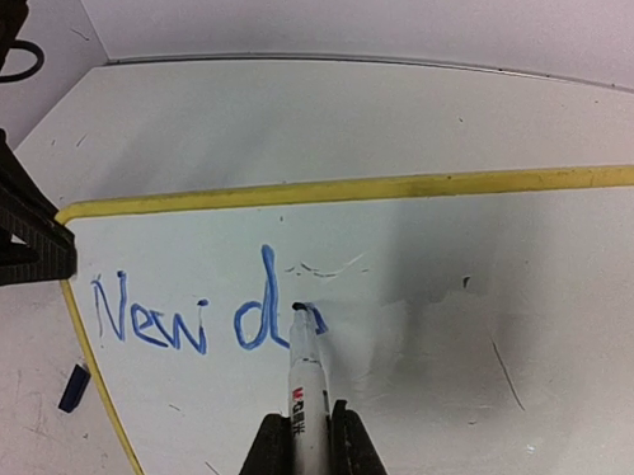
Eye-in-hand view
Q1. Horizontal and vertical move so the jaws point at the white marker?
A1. 2 mm left, 3 mm up

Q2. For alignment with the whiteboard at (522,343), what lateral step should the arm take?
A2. 68 mm right

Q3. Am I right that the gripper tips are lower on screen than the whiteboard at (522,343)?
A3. yes

